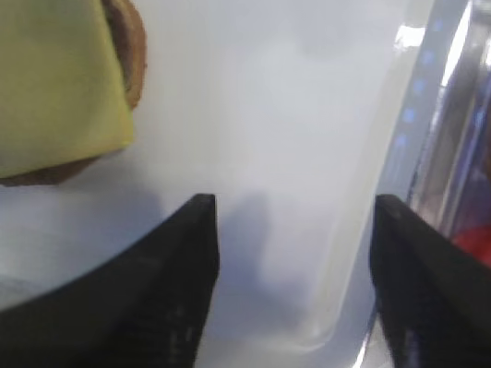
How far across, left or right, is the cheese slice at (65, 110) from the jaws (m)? Left by 0.086 metres
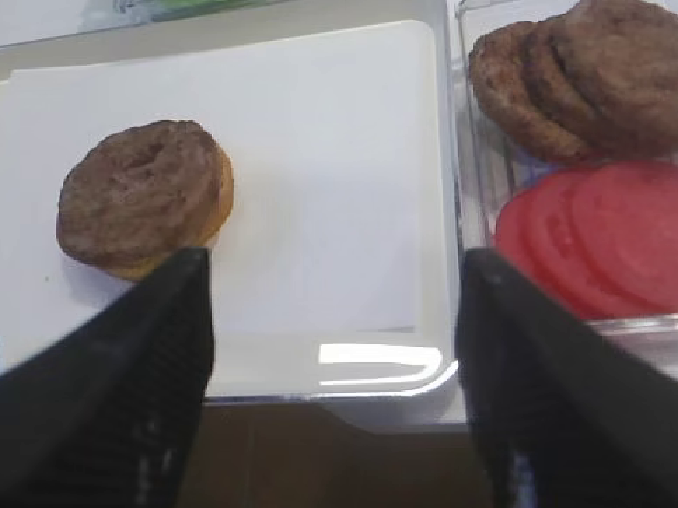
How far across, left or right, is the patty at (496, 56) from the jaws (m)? Right by 0.081 metres
